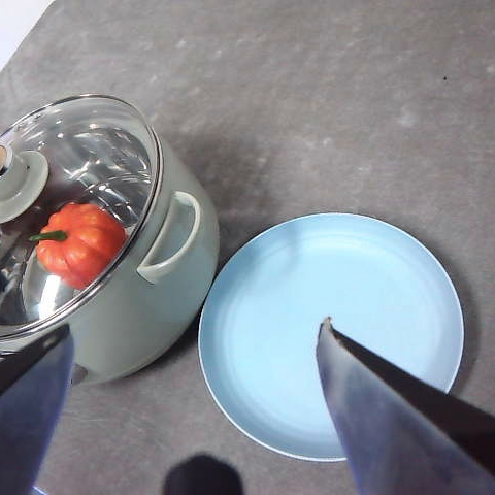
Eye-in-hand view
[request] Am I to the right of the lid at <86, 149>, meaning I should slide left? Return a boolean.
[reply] True
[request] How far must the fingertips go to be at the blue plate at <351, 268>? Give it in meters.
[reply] ~0.291 metres
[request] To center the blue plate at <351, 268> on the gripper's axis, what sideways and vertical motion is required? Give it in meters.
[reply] Right: 0.132 metres / down: 0.088 metres
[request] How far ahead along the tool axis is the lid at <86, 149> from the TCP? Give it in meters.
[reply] ~0.357 metres
